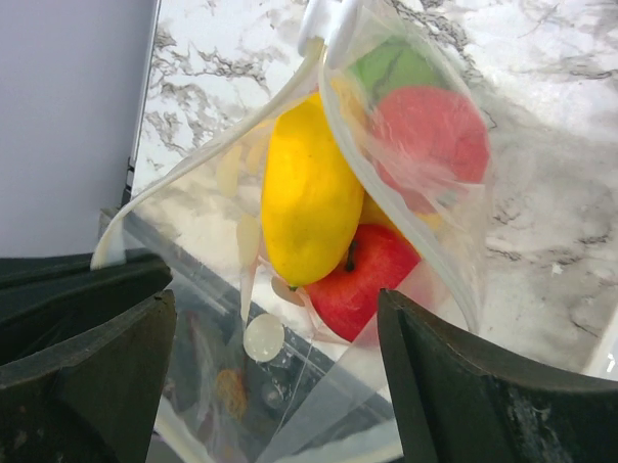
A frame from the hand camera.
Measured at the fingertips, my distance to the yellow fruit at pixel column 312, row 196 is 2.9 inches.
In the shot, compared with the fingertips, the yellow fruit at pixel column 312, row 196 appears higher.
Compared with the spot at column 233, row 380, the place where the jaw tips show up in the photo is higher.
